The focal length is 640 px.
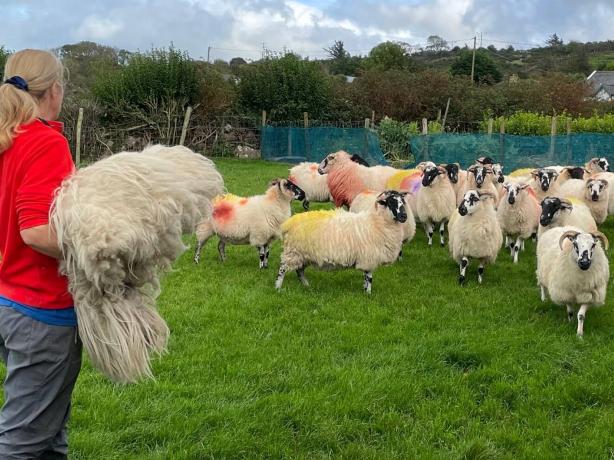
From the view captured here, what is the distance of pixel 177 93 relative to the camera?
2578 cm

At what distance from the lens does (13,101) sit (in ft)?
7.94

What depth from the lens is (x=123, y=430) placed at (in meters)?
4.14

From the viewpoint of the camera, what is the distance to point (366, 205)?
9803mm

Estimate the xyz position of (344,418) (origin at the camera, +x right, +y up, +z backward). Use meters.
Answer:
(0.26, -1.28, -4.32)

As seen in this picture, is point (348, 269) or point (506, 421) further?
point (348, 269)

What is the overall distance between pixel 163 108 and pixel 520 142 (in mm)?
14024

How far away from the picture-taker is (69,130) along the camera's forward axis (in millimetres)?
23420

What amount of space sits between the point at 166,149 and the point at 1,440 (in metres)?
1.29

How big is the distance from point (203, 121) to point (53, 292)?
24.4 meters

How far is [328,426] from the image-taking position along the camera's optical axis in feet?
13.8

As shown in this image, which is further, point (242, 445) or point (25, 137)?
point (242, 445)

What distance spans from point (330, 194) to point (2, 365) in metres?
8.45

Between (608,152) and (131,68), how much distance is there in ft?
57.7

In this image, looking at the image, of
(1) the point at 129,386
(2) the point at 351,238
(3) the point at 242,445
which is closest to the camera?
(3) the point at 242,445

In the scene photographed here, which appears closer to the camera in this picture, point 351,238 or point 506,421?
point 506,421

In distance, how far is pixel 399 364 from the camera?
527cm

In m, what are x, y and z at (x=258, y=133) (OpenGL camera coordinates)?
(-2.02, 4.08, -27.17)

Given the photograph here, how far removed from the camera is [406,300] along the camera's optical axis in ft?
23.9

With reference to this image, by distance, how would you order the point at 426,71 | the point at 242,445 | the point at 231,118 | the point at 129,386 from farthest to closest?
the point at 426,71 → the point at 231,118 → the point at 129,386 → the point at 242,445

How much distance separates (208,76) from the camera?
27.7 metres

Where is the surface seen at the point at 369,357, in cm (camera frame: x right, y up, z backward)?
(54, -110, -543)

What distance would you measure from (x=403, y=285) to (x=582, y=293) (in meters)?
2.37
